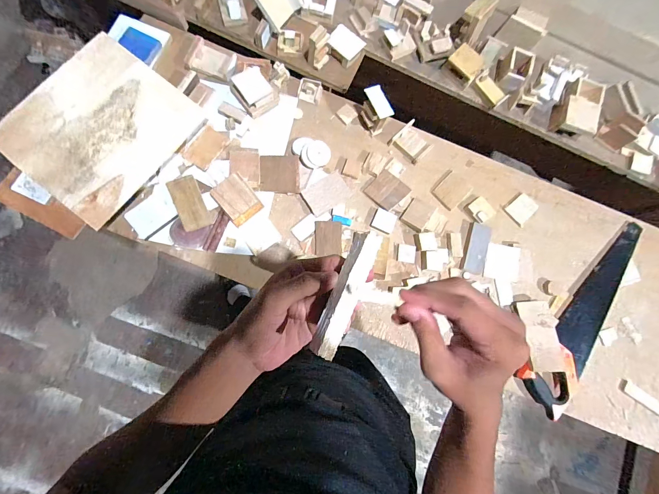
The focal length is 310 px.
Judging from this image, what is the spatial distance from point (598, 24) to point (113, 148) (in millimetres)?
1128

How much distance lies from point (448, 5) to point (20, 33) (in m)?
1.984

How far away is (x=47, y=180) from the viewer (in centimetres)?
63.4

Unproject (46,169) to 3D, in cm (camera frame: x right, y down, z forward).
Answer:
(-58.7, -16.1, 63.8)

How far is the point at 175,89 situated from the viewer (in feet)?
2.298

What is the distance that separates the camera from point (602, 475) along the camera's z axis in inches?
53.25

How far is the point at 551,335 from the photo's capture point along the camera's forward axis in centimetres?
68.0

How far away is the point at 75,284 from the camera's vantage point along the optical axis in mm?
1338

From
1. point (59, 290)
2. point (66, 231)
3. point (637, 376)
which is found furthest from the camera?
point (59, 290)

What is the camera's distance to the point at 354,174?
0.741 meters

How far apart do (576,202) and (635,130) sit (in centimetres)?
19.9

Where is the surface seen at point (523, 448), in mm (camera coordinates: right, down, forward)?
(871, 904, 1383)

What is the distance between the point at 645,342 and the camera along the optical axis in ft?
2.386

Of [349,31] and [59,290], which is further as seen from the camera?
[59,290]

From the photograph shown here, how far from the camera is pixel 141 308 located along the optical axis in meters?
1.357

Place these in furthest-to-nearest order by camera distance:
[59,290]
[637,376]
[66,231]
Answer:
[59,290] → [637,376] → [66,231]

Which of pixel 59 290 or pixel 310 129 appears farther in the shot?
pixel 59 290

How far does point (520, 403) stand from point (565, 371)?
90.6cm

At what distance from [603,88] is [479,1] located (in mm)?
367

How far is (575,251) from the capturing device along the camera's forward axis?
2.492 ft

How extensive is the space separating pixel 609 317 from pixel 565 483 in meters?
1.151

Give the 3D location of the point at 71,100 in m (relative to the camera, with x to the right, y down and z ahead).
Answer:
(-0.556, -0.316, 0.663)
